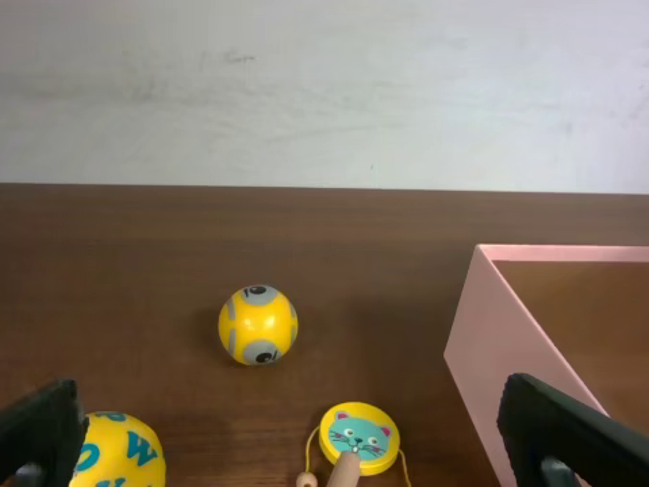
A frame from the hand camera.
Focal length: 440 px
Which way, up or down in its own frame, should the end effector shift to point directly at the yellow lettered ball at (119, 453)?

Down.

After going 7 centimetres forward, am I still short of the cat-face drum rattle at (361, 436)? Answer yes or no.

Yes.

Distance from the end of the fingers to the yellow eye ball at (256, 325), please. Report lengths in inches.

Approximately 8.4 inches.

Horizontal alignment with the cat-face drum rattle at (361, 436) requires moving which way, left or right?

Right.

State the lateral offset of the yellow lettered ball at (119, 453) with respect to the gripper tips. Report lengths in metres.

Left 0.083 metres.

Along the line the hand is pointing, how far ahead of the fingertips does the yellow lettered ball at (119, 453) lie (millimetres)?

Approximately 72 millimetres.

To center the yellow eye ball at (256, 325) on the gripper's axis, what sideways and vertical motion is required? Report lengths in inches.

Left 1.1 inches, down 4.4 inches.

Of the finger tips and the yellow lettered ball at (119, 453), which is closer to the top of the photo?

The finger tips.

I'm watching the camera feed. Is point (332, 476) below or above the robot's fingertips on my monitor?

Below.

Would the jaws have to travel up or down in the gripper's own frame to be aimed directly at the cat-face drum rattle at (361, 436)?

Down.

